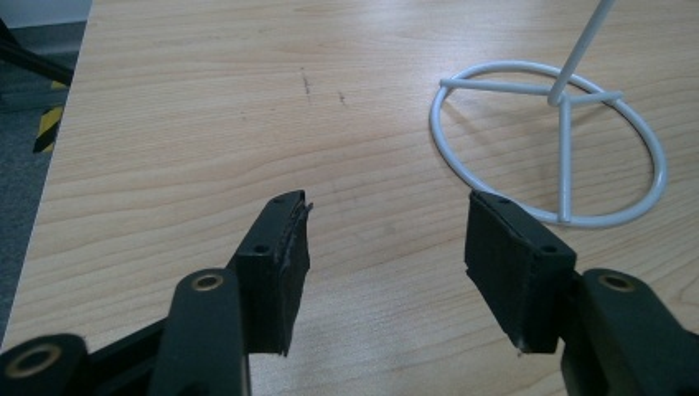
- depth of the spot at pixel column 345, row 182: 19.4 cm.
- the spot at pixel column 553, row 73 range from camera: 25.2 cm.
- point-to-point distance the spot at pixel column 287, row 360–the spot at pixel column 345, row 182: 9.2 cm.
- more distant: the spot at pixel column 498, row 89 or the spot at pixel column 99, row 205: The spot at pixel column 498, row 89.
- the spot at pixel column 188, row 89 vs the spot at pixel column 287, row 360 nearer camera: The spot at pixel column 287, row 360.
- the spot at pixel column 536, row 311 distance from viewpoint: 7.5 cm.
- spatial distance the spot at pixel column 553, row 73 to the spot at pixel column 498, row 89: 6.0 cm.
